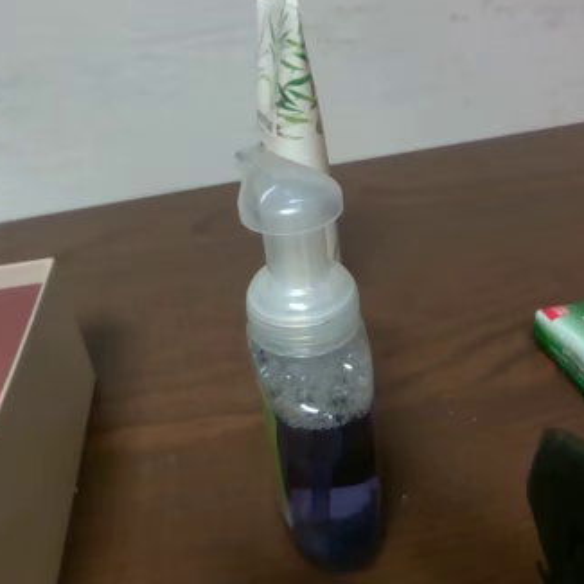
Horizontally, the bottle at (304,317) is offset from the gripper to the right.
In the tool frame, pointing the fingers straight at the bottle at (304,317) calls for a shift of 20mm right and 27mm down.
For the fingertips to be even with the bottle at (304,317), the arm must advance 95mm.
